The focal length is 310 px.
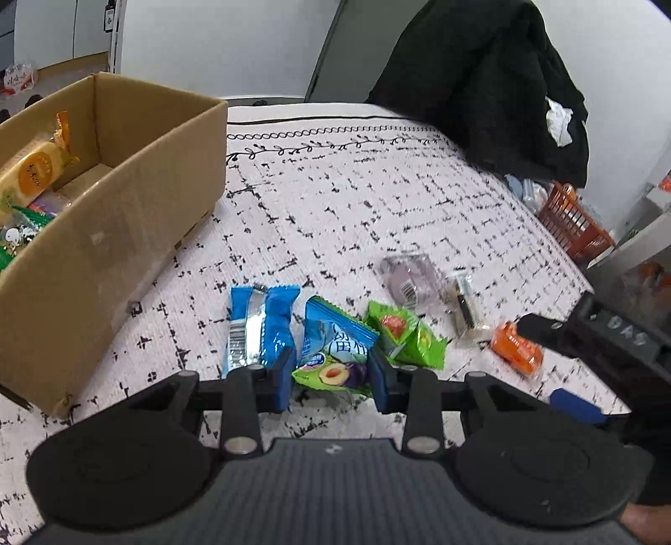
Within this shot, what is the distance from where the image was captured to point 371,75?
1.07 m

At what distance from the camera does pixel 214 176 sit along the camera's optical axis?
192mm

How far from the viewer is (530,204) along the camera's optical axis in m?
0.44

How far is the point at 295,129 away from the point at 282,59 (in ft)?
3.75

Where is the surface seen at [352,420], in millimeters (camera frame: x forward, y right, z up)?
(162, 12, -79)

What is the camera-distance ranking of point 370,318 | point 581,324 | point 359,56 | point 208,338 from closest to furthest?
point 581,324 < point 208,338 < point 370,318 < point 359,56

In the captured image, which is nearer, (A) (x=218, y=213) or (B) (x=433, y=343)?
(B) (x=433, y=343)

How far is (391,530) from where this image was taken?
0.123ft

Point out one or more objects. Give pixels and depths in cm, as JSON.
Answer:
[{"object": "overlapping blue-and-silver wrapper", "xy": [258, 327], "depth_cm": 16.4}, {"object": "open brown cardboard box", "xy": [126, 235], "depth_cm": 12.5}, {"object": "plum-printed blue-green foil snack packet", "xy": [336, 356], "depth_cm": 14.1}]

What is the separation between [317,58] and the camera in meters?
1.22

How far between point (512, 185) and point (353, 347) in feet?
1.53

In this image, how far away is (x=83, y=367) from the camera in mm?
117

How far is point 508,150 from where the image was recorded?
435mm

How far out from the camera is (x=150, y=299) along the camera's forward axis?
6.92 inches

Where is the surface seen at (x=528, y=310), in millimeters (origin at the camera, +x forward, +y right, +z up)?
(274, 201, -32)

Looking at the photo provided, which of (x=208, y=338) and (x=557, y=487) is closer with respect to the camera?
(x=557, y=487)

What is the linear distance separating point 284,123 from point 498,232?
29.3 centimetres

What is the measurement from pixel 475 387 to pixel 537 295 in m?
0.28
